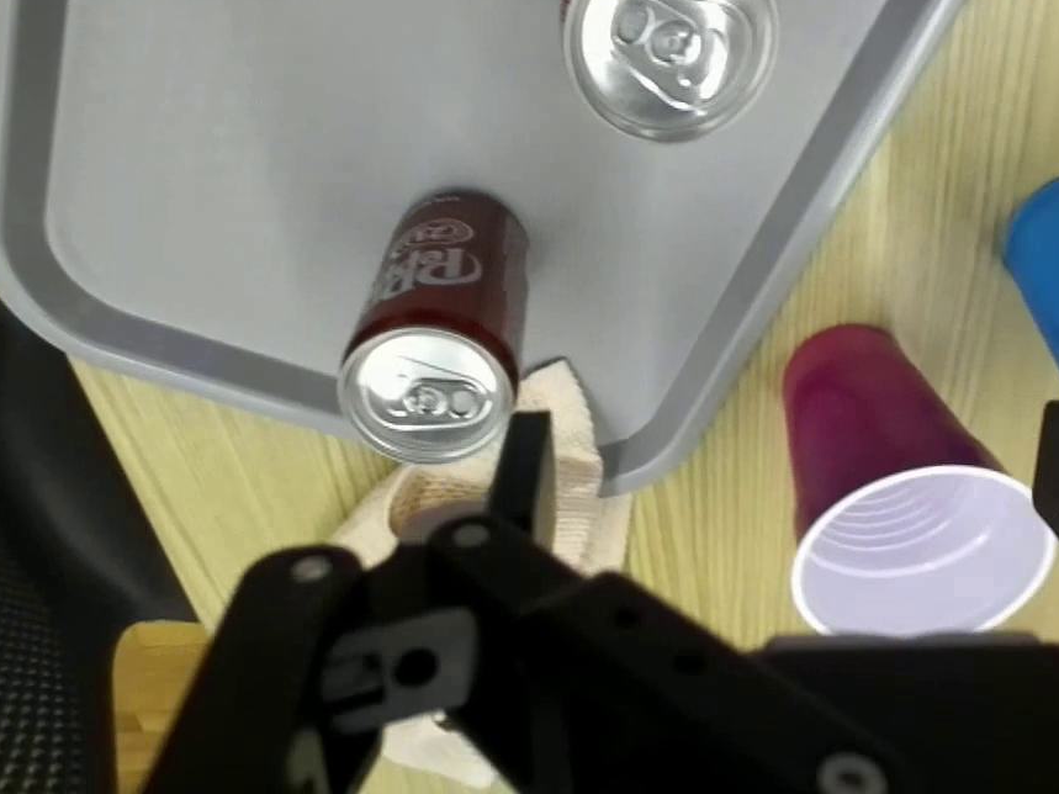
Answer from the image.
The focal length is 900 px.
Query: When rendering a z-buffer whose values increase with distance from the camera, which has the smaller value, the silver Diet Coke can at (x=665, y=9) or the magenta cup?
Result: the silver Diet Coke can
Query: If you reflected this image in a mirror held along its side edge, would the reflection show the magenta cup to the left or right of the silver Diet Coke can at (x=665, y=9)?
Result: left
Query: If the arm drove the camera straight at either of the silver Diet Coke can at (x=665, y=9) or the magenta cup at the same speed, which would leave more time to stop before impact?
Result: the magenta cup
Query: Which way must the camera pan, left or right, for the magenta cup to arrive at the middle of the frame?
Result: right
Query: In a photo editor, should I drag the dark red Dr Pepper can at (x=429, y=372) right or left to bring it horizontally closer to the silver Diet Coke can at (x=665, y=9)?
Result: right
